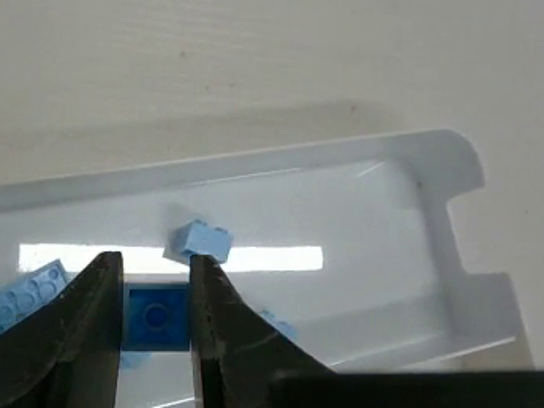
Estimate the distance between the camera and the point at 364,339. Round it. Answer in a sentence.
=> In camera coordinates, the point at 364,339 has a depth of 25cm.
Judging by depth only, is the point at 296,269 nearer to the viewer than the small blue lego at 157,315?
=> no
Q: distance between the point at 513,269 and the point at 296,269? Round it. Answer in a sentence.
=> A straight line from the point at 513,269 to the point at 296,269 would be 10cm long.
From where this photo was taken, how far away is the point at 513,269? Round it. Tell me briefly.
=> The point at 513,269 lies at roughly 28cm from the camera.
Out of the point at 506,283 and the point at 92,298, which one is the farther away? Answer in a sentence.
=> Comparing the point at 92,298 and the point at 506,283, the more distant object is the point at 506,283.
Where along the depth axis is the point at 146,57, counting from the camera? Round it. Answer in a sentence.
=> The picture puts the point at 146,57 at a depth of 23cm.
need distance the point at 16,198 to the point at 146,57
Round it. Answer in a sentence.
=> The real-world distance between the point at 16,198 and the point at 146,57 is approximately 8cm.
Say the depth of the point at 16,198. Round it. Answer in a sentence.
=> From the viewpoint of this photo, the point at 16,198 is 20cm away.
